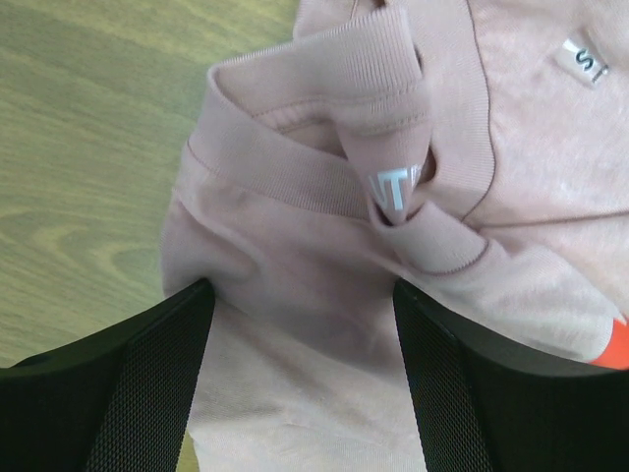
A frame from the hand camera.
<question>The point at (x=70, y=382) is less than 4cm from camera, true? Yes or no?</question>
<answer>no</answer>
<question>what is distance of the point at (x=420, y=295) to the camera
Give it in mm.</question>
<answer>About 125mm.</answer>
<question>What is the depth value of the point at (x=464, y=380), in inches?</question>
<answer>It's 3.1in away.</answer>
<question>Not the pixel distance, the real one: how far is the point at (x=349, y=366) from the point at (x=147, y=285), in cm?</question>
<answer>8.7cm</answer>
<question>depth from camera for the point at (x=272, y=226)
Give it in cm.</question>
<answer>Maybe 13.8cm.</answer>
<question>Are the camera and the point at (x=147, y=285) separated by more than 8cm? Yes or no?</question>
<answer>yes</answer>
